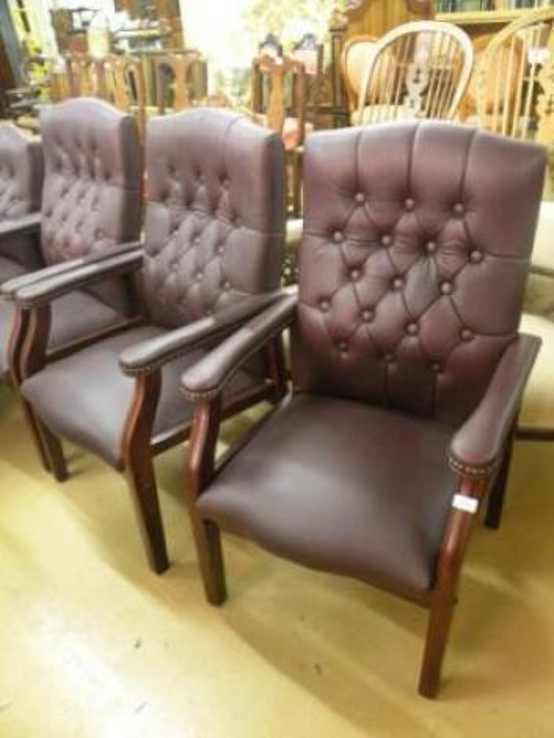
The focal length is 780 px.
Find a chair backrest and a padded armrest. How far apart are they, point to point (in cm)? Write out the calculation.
Chair backrest: at (411, 263), depth ≈ 185.1 cm
Padded armrest: at (190, 335), depth ≈ 189.3 cm
Gap across the image ≈ 55.6 cm
Depth gap = 189.3 - 185.1 = 4.2 cm
Total distance = √(gap across the image² + depth gap²) = √(55.6² + 4.2²) = 55.8 cm
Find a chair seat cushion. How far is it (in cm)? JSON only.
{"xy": [341, 492], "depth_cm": 168.7}
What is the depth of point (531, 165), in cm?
164.0
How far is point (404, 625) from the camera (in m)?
1.960
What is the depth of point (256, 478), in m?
1.754
